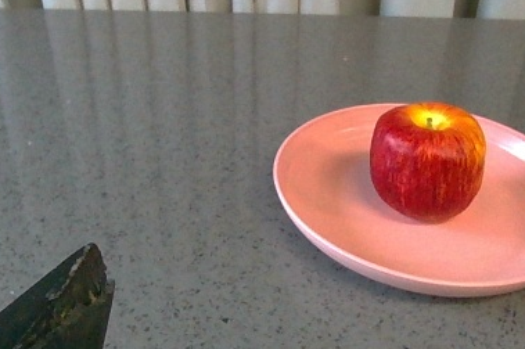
Which side edge, right or left, could the apple reach only after the longer sideways trip? Format: JSON

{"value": "left"}

Left or right: which direction should I push the apple to widen its gap from the photo's centre line? Format: JSON

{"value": "right"}

